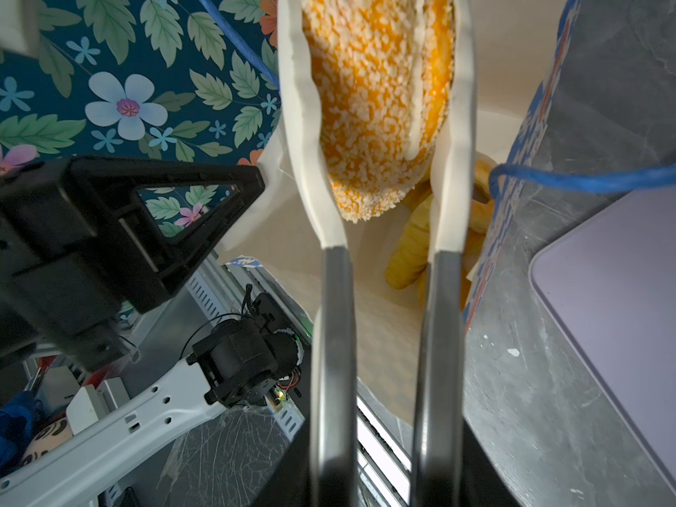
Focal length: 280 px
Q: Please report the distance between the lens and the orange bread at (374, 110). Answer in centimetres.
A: Depth: 8.8 centimetres.
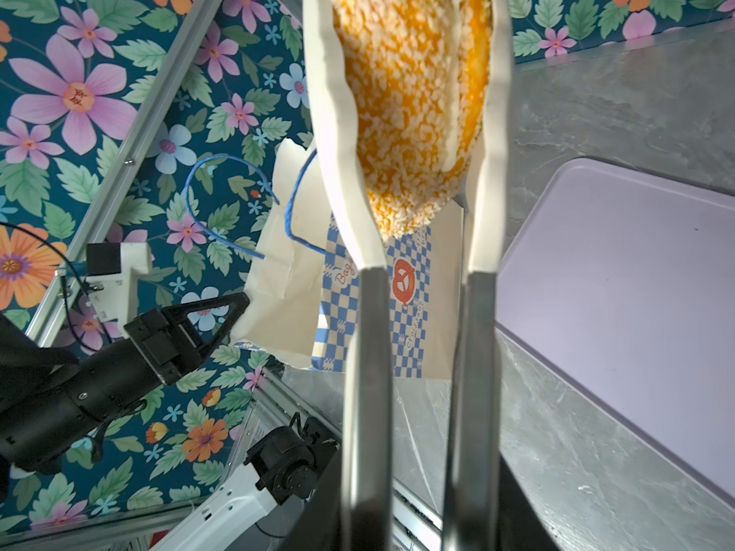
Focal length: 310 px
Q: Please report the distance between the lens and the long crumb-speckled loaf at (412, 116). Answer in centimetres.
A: Depth: 9.3 centimetres.
